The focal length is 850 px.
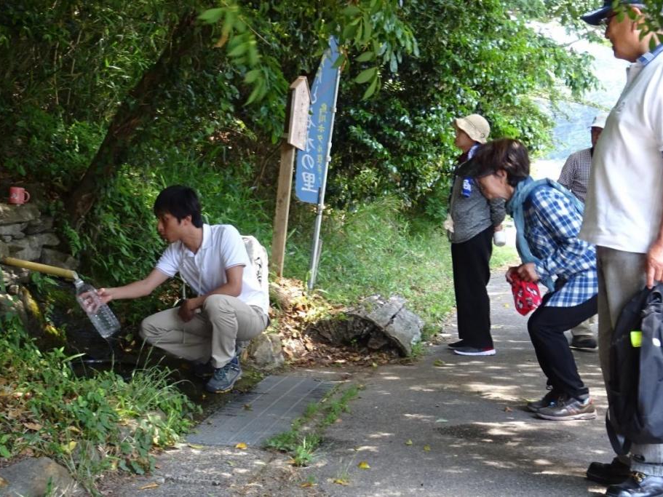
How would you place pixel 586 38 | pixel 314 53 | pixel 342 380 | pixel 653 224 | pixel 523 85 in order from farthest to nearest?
pixel 586 38, pixel 523 85, pixel 314 53, pixel 342 380, pixel 653 224

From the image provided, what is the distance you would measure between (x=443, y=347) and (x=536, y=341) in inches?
99.5

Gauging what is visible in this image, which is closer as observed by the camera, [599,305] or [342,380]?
[599,305]

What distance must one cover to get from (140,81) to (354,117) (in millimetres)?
4536

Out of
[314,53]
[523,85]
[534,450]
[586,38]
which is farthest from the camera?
[586,38]

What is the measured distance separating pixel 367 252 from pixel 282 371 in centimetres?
492

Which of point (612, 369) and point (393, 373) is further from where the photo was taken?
point (393, 373)

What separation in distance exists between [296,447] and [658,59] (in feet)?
8.63

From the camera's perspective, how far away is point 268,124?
661 centimetres

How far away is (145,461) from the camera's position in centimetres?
425

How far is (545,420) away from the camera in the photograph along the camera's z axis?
521 centimetres

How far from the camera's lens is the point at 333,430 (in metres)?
5.02

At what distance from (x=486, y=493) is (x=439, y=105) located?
7775mm

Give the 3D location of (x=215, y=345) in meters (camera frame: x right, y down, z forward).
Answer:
(-0.76, 0.64, 5.63)

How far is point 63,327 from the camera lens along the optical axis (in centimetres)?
640

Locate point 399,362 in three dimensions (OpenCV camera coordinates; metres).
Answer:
(0.55, 0.92, 6.96)

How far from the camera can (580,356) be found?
7153 mm

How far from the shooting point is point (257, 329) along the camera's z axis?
5860 millimetres

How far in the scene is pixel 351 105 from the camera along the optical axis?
11075 millimetres

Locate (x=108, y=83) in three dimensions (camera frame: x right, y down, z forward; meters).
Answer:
(-2.27, -1.68, 8.65)

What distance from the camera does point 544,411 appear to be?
206 inches

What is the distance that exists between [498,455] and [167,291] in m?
3.59

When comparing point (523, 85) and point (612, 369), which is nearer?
point (612, 369)
